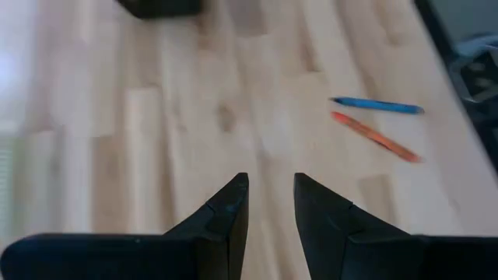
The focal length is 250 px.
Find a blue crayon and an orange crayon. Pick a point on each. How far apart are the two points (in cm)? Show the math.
Blue crayon: pixel (362, 103), depth ≈ 26.9 cm
Orange crayon: pixel (403, 152), depth ≈ 25.5 cm
Gap in the image plane ≈ 6.3 cm
Depth gap = 26.9 − 25.5 = 1.4 cm
Total distance = √(gap in the image plane² + depth gap²) = √(6.3² + 1.4²) = 6.5 cm
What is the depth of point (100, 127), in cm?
28.0
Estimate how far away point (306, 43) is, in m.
0.30
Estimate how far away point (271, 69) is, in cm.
29.1
